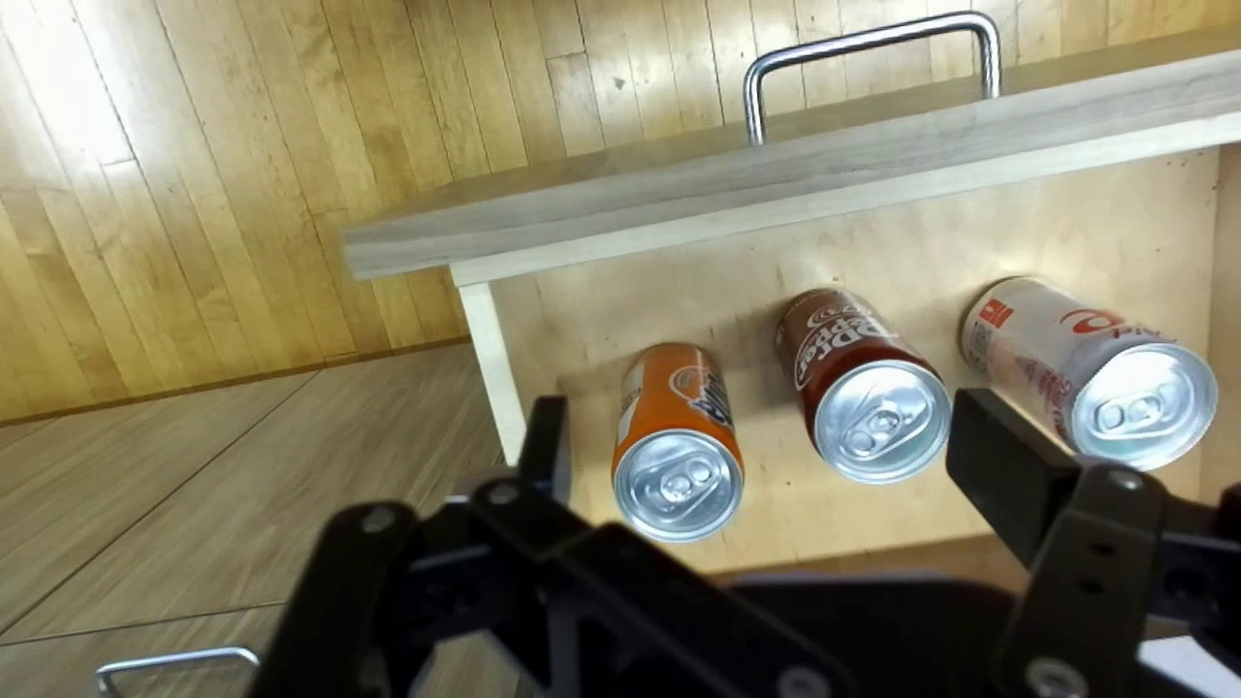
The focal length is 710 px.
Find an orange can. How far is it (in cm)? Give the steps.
Location: (676, 437)
Opposite edges: (615, 443), (736, 443)
Size in pixels = 736 - 615 = 121 px
Actual size ~ 5.0 cm
Depth = focal length * actual size / size in pixels = 710 * 5.0 / 121 = 29.3 cm
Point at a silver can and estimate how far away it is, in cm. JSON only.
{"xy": [1091, 374], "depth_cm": 27.1}
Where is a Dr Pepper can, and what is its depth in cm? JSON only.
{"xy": [863, 388], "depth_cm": 28.0}
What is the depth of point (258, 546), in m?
0.589
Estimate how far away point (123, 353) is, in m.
1.192
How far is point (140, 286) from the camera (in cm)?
115.1
